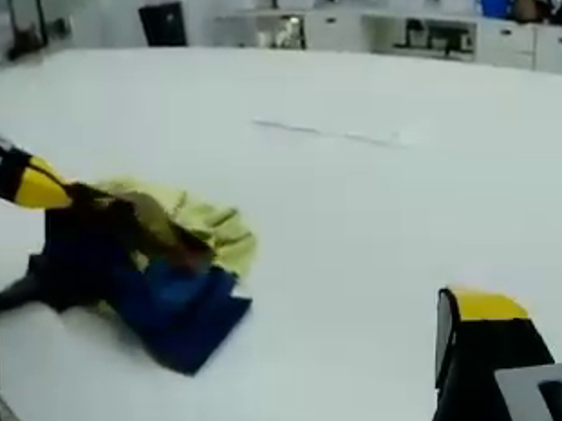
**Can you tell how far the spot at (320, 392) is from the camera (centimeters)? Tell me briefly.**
25.5 centimeters from the camera.

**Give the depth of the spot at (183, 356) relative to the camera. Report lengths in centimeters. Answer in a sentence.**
The depth is 26.9 centimeters.

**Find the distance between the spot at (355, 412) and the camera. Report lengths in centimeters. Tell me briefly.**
Roughly 23.9 centimeters.

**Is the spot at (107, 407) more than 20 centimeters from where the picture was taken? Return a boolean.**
true

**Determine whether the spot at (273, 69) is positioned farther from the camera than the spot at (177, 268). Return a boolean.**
true

